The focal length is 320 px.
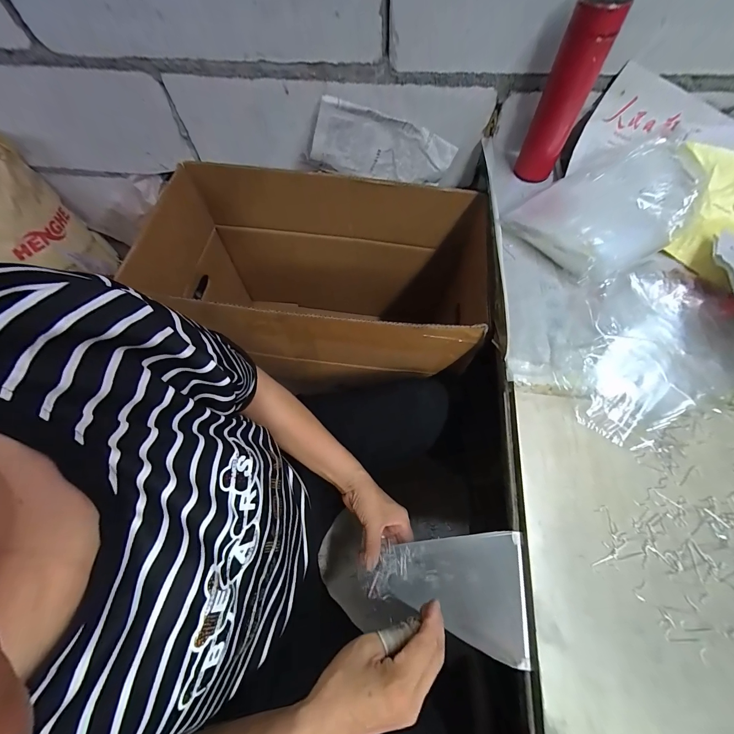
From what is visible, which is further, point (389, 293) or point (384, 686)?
point (389, 293)

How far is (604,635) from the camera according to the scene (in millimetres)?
310

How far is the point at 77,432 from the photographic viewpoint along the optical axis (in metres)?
0.18

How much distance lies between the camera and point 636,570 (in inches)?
13.12

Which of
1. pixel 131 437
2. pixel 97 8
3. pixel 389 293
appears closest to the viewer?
pixel 131 437

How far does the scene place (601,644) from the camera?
30.6cm

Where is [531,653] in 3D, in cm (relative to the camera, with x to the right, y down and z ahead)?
(16.1, 28.0, 31.3)

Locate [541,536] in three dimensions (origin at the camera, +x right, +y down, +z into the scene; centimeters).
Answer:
(19.0, 18.4, 34.7)

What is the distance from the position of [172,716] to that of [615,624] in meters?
0.39

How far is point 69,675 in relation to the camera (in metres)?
0.17

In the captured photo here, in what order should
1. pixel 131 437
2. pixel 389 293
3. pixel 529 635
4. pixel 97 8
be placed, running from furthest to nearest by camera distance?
pixel 389 293 > pixel 97 8 > pixel 529 635 > pixel 131 437

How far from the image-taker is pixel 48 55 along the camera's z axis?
53.7 cm

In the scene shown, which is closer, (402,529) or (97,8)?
(402,529)

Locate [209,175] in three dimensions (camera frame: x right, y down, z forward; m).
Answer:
(-0.306, -0.371, 0.620)

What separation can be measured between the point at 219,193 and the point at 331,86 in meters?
0.30

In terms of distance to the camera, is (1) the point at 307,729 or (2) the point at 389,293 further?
(2) the point at 389,293

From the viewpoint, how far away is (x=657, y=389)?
408 mm

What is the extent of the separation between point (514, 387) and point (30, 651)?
1.526 ft

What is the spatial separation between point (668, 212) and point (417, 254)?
1.484ft

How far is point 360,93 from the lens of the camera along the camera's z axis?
0.60 metres

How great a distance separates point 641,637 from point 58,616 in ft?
1.53

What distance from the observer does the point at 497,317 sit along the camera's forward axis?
50.1 centimetres

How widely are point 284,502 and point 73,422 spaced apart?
0.727 feet
